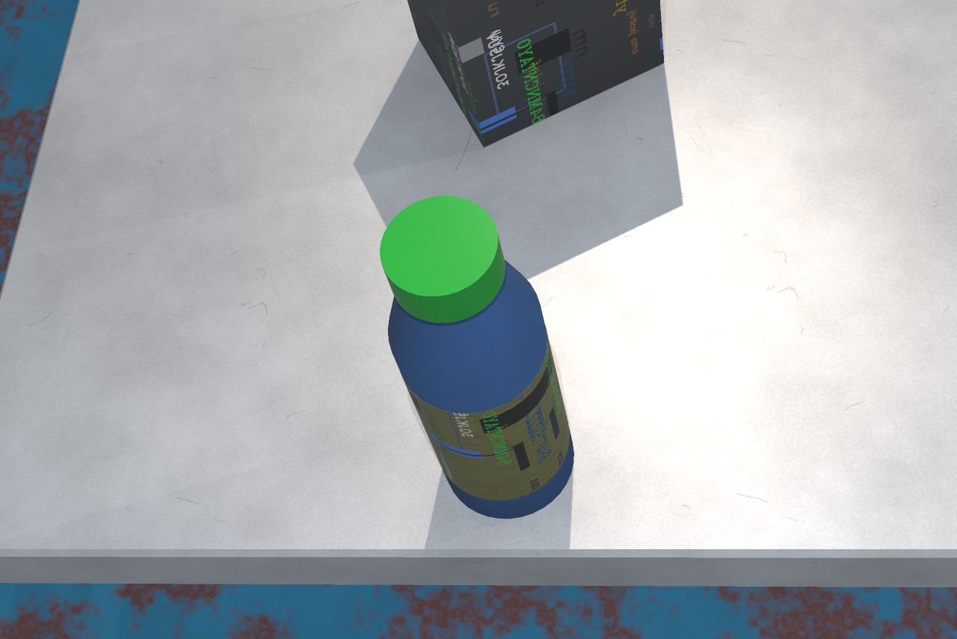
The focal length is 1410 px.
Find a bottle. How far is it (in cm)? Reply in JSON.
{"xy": [475, 358], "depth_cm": 36.6}
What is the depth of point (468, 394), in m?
0.38
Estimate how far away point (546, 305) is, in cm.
48.6
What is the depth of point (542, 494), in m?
0.44
